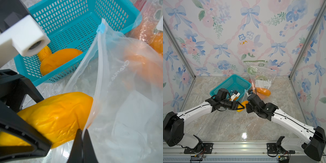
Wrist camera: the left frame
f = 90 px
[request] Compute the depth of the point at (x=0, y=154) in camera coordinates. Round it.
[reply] about 8 centimeters
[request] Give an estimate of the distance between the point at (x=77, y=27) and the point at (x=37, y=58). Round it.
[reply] about 21 centimeters
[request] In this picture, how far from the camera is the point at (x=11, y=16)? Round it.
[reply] about 8 centimeters
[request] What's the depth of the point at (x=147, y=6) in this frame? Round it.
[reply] about 22 centimeters
